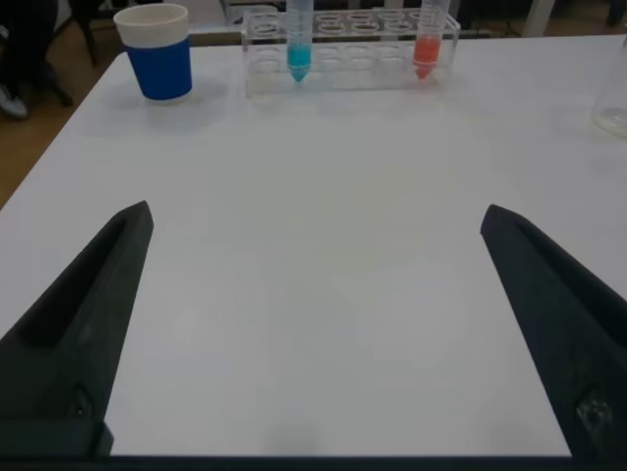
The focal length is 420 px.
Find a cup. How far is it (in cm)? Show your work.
Position in the image: (153, 25)
Opposite edges: (128, 54), (189, 51)
Size in pixels = sqrt((189 - 128)**2 + (54 - 51)**2) = 61 px
Actual size ~ 6.4 cm
Distance = focal length * actual size / size in pixels = 420 * 6.4 / 61 = 44.1 cm
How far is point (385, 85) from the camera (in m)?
0.508
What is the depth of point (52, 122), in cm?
196.0
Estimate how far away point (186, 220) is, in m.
0.340
